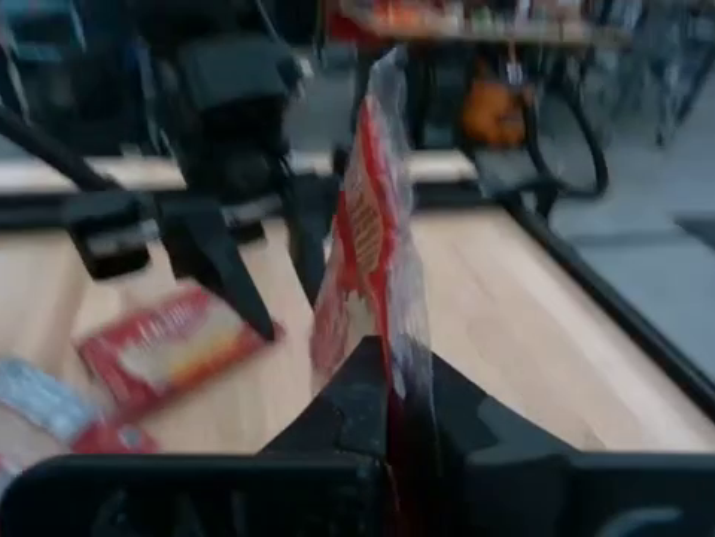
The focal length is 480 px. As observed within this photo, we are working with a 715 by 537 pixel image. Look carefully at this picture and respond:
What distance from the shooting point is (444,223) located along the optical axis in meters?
0.64

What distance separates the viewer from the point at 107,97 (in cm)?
226.3

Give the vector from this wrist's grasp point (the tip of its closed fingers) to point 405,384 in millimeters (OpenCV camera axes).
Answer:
(3, 1, -26)

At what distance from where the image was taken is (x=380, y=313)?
102mm

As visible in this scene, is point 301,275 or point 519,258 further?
point 519,258

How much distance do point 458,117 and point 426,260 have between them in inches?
100.36

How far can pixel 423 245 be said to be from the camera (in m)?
0.59

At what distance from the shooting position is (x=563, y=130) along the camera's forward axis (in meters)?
3.36

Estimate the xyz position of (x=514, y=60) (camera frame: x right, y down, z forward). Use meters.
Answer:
(0.927, -1.232, 2.909)

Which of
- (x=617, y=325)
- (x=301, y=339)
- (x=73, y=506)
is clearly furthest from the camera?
(x=617, y=325)

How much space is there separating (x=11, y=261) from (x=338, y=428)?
1.784 ft

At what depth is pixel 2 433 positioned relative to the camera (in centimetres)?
31.4

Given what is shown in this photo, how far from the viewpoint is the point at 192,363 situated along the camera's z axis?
15.21 inches

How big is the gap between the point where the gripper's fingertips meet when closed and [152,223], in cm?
20.1

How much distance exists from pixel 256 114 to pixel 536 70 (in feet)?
10.72

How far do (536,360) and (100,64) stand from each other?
2393 mm

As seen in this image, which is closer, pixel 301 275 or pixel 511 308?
pixel 301 275

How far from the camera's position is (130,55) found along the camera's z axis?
2.20 meters

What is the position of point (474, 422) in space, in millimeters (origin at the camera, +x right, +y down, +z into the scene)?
(16, 21, 66)

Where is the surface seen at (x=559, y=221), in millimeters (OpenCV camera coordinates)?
(970, -226, 2377)

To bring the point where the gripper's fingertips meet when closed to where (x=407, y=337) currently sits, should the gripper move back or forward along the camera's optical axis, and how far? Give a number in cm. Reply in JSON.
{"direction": "back", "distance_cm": 1.9}

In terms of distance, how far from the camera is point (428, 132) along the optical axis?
2.84 m

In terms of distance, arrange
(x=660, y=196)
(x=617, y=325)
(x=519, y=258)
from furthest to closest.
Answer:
1. (x=660, y=196)
2. (x=519, y=258)
3. (x=617, y=325)

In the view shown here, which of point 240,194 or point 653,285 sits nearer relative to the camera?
point 240,194

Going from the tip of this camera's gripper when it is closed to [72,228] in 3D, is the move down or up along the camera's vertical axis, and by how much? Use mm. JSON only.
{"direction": "up", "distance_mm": 39}

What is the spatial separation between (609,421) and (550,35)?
305.4 centimetres

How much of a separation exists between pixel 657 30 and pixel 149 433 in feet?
12.34
